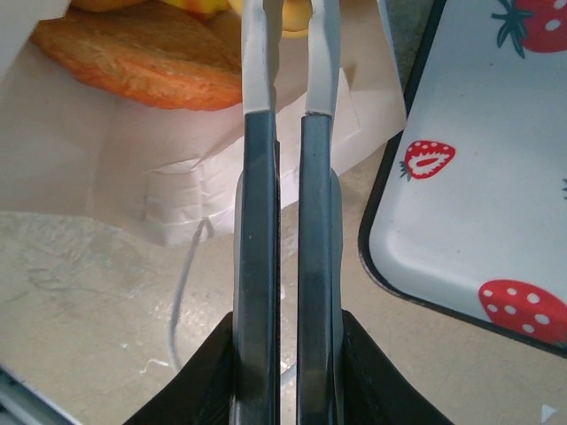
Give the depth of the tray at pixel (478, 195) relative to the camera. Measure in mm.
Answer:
Roughly 263 mm from the viewpoint.
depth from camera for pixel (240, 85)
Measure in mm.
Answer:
It's roughly 223 mm from the lens.
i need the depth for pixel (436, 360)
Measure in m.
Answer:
0.27 m or so.
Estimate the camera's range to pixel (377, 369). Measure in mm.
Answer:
It's 63 mm away.
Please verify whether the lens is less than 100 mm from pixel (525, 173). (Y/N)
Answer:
N
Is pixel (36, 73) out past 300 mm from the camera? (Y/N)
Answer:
N
